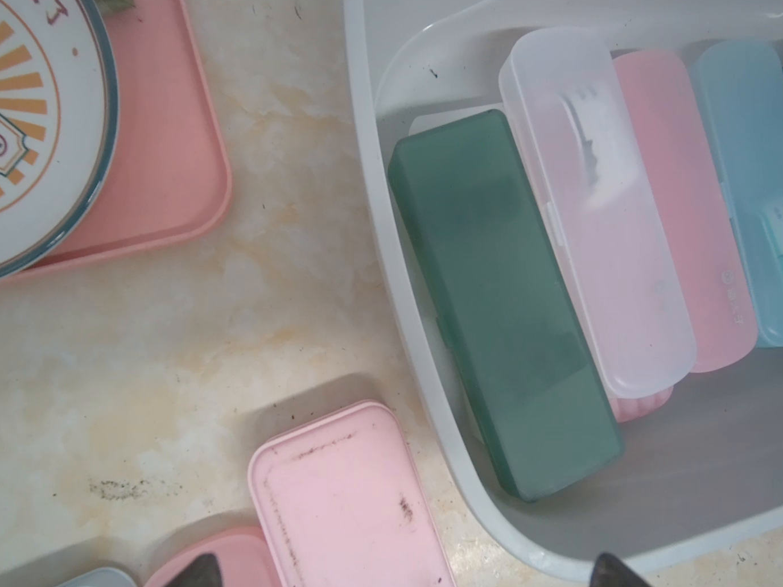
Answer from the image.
sideways and up-down fingertip shift to the light pink case at (652, 74): 17.4 cm to the right; 12.6 cm up
the dark green case at (508, 322) lateral side vs the fingertips: right
required lateral move for the light blue case at (740, 85): right
Wrist-cam up/down from the tool axis toward the light blue case at (740, 85): up
the pink tray at (163, 199) left or right of hand: left
the light blue case at (740, 85) approach depth from the jaw tips: 24.9 cm
